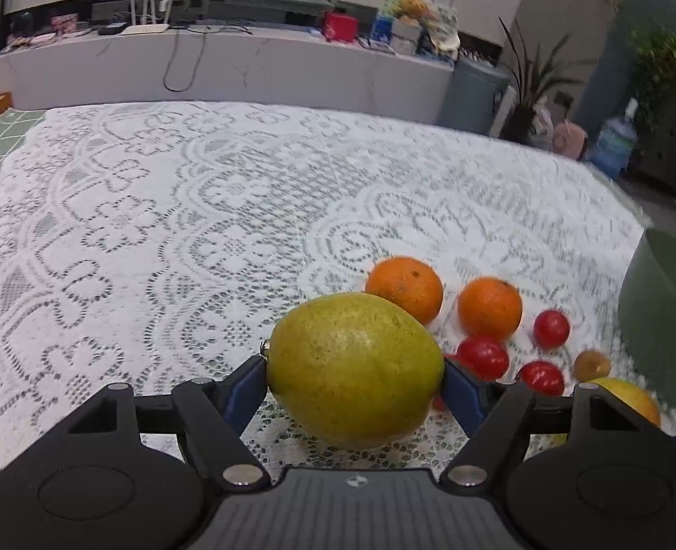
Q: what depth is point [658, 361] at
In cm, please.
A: 20.9 centimeters
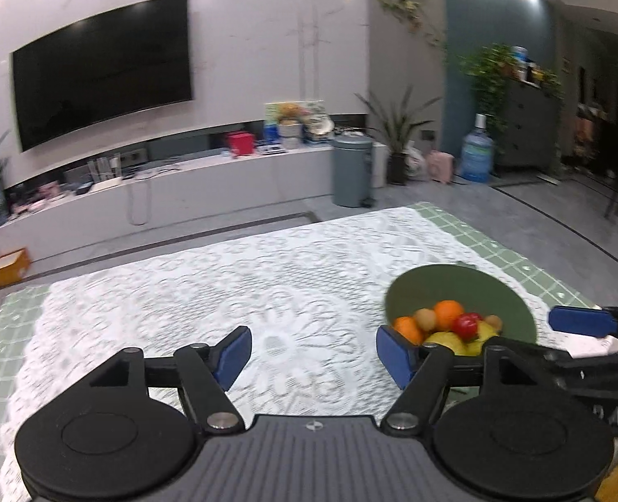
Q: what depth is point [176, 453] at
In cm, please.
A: 4.6 centimeters
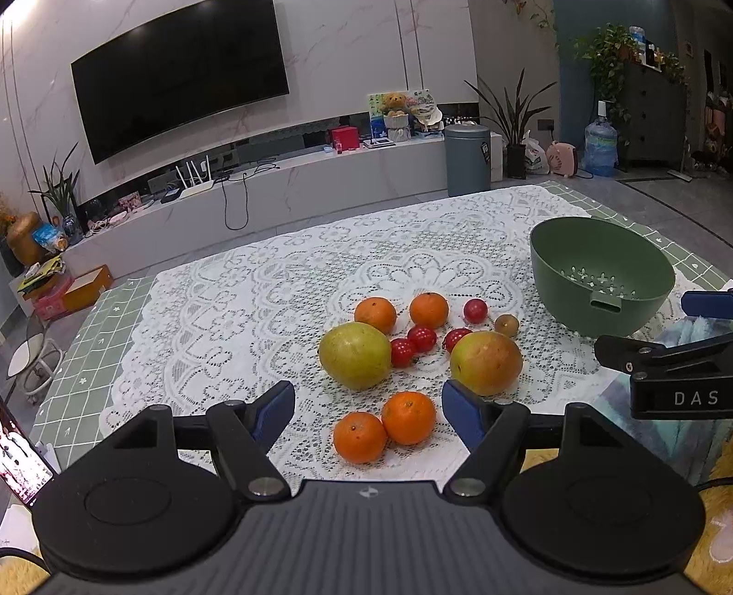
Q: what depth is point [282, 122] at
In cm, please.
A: 174.6 centimeters
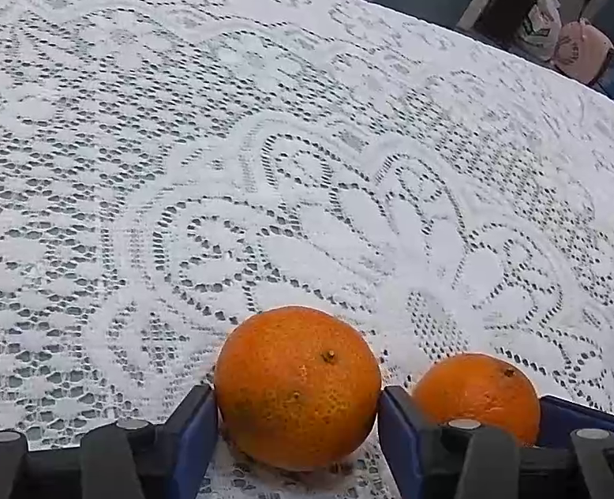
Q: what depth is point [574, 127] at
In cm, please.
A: 48.7 centimeters
